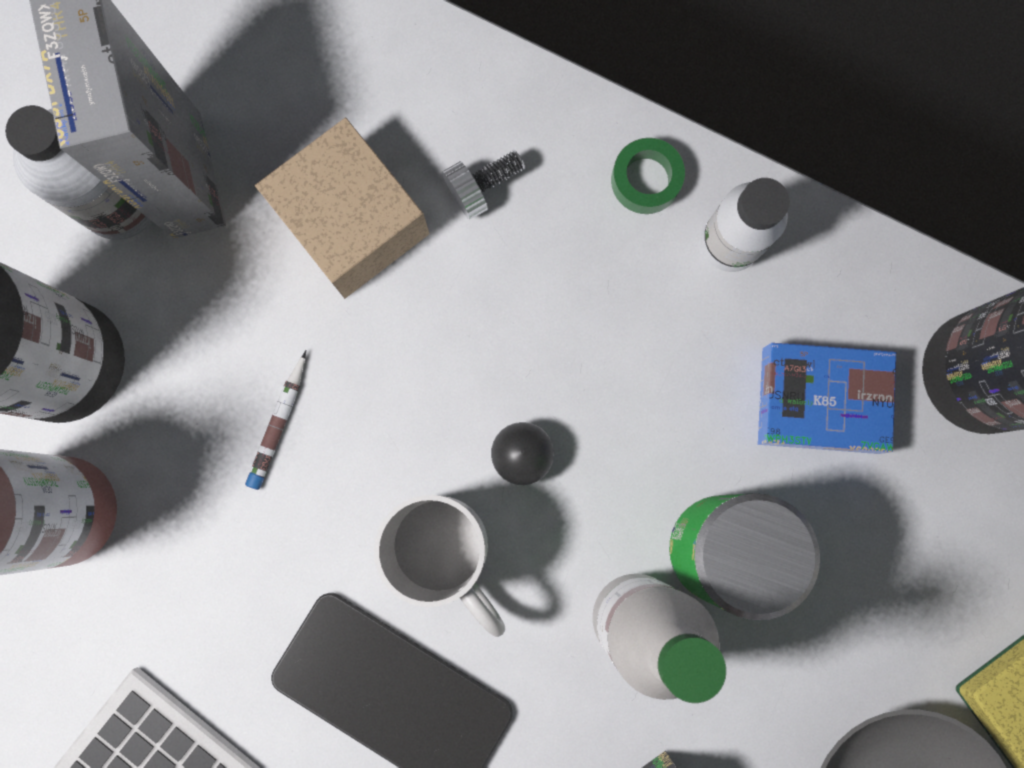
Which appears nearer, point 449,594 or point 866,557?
point 449,594

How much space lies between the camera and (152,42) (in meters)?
0.77

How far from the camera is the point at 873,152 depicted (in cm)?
147.2

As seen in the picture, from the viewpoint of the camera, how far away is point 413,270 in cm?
74.9

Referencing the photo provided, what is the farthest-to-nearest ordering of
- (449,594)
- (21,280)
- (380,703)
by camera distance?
(380,703)
(449,594)
(21,280)

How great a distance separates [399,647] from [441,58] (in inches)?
16.52

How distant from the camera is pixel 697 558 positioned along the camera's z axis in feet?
2.04

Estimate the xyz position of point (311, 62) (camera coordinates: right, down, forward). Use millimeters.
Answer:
(-146, -234, 767)

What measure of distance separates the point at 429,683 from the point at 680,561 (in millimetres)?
188

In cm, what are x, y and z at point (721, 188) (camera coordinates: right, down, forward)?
(15.1, -14.0, 75.6)

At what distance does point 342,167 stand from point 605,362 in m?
0.22

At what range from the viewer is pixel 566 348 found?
0.74m

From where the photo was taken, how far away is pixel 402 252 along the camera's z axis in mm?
744

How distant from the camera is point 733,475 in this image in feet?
2.40

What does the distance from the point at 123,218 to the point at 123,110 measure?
167 millimetres

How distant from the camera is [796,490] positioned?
2.400 feet

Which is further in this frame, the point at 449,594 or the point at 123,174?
the point at 449,594

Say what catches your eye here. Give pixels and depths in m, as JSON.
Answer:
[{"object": "ball", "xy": [522, 453], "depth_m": 0.691}, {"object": "bolt", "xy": [479, 181], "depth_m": 0.730}]
